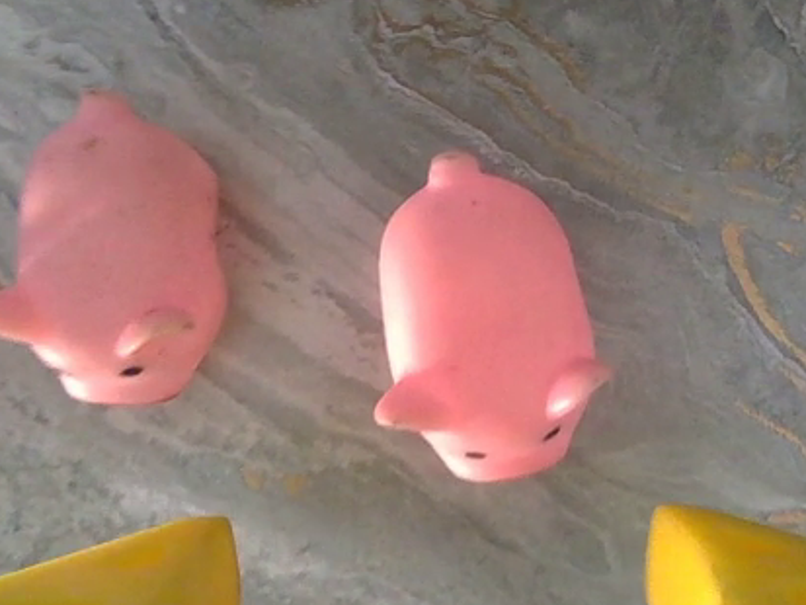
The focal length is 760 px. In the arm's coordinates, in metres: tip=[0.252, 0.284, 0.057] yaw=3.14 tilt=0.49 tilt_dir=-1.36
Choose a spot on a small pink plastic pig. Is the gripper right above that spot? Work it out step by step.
Small pink plastic pig: at (498, 371)
Going straight down, the gripper lands at: (466, 474)
Error right in the picture ~ 0.007 m
Error up in the picture ~ 0.020 m
Picture right, in the arm's axes = (cos(yaw), sin(yaw)) = (cos(3.14), sin(3.14)) = (-1.000, 0.002)
Picture up, in the arm's axes = (-sin(yaw), cos(yaw)) = (-0.002, -1.000)
Move = error right * picture right + error up * picture up = 0.007 * (-1.000, 0.002) + 0.020 * (-0.002, -1.000) = (-0.007, -0.020) m
New position = tip + move = (0.252, 0.284) + (-0.007, -0.020) = (0.245, 0.264) m
Length of the move = sqrt((-0.007)**2 + (-0.020)**2) = 0.021 m
Lined up (within 0.02 m)? 0.021 >= 0.02, so no
